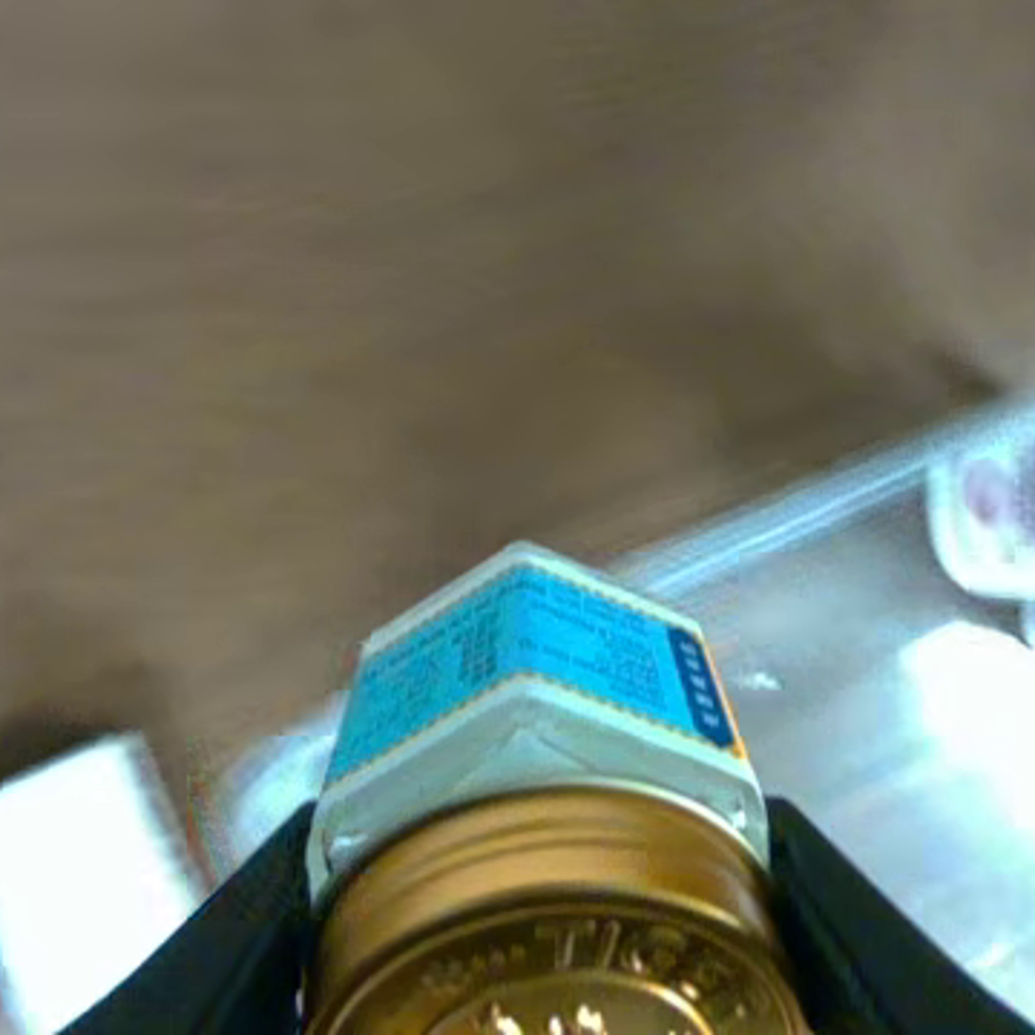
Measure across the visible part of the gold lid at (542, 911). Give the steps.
Real size ≈ 3.4 cm
Edges: (329, 911), (763, 911)
Size in the image = 763 - 329 = 434 px
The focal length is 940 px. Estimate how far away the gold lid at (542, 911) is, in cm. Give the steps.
Distance from the camera = focal length * real size / size in the image = 940 * 3.4 / 434 = 7.4 cm
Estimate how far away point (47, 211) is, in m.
0.30
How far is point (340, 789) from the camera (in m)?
0.08
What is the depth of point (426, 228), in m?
0.32
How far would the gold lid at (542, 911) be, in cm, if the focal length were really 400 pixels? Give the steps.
Distance from the camera = focal length * real size / size in the image = 400 * 3.4 / 434 = 3.1 cm
